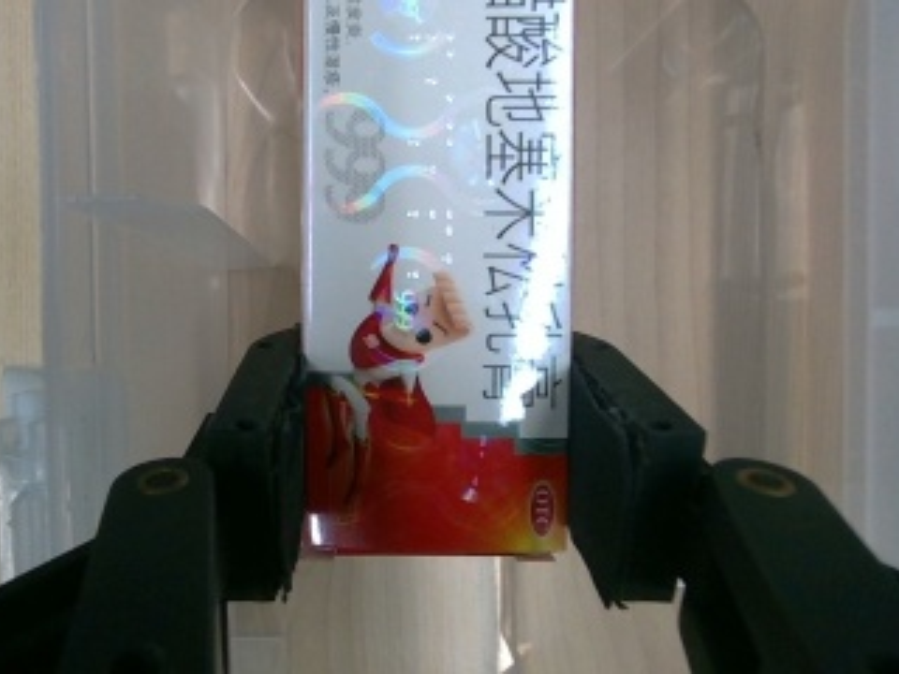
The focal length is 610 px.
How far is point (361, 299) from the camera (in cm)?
9.1
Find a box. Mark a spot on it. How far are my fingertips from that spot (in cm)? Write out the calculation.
Where the fingertips would meet: pixel (423, 372), depth: about 11.2 cm
Box: pixel (439, 77), depth: about 8.9 cm
Forward = object depth - fingertip depth = 8.9 - 11.2 = -2.3 cm
Right of the fingertips: about 0.1 cm
Down from the fingertips: about -4.5 cm
Total distance = sqrt(forward^2 + right^2 + down^2) = sqrt((-2.3)^2 + 0.1^2 + (-4.5)^2) = 5.1 cm
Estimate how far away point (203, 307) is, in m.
0.196
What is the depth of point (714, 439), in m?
0.199
